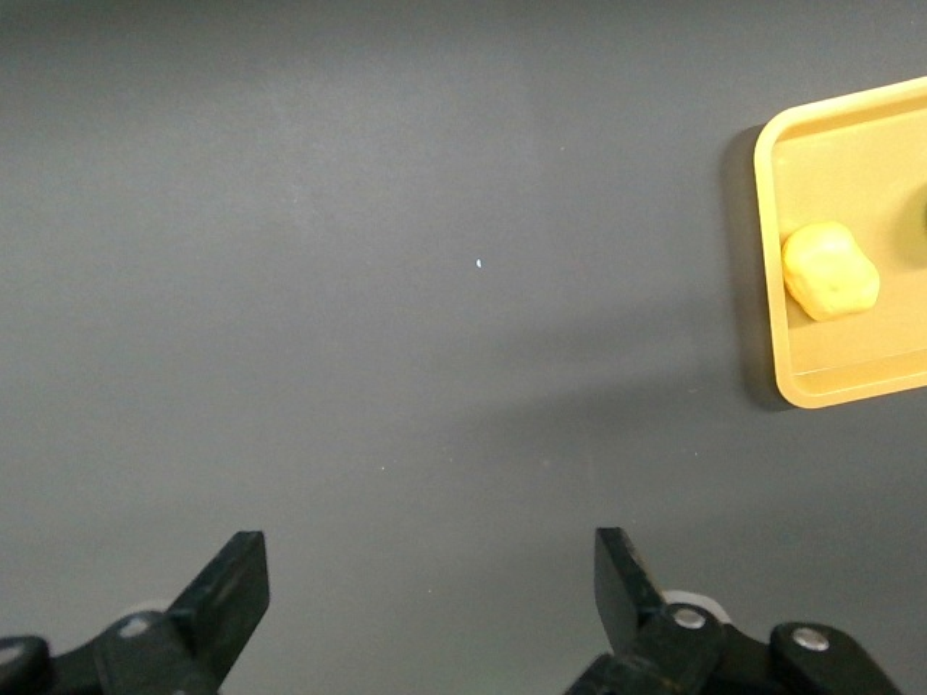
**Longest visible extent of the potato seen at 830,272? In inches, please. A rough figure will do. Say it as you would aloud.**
three inches

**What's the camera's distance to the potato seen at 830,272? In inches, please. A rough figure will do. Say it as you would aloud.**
eighteen inches

